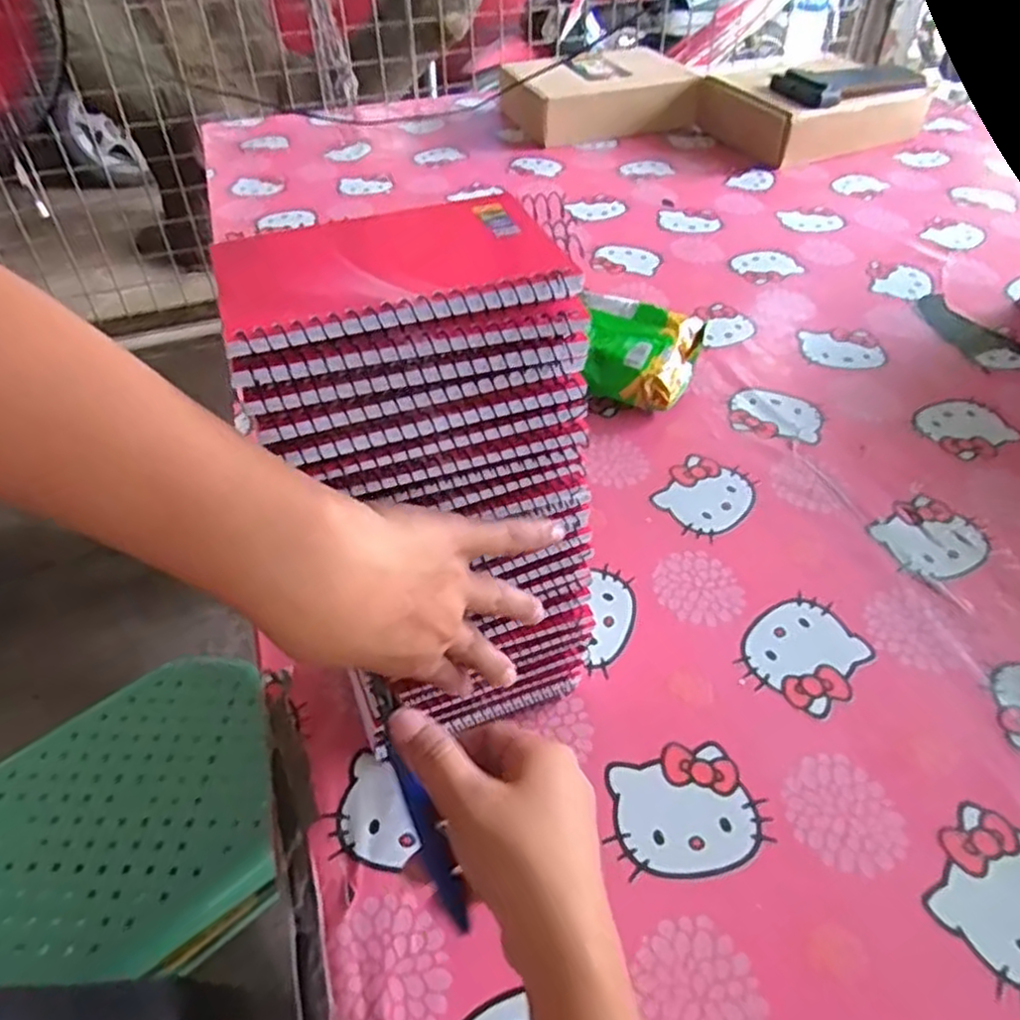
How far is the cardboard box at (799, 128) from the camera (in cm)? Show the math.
Edges: (696, 105), (922, 129)
True span ≈ 34.0 cm
Apparent span = √((922 - 696)² + (129 - 105)²) = 227 px
Focal length ≈ 760 px
Depth = focal length × true span / apparent span = 760 × 34.0 / 227 = 113.8 cm
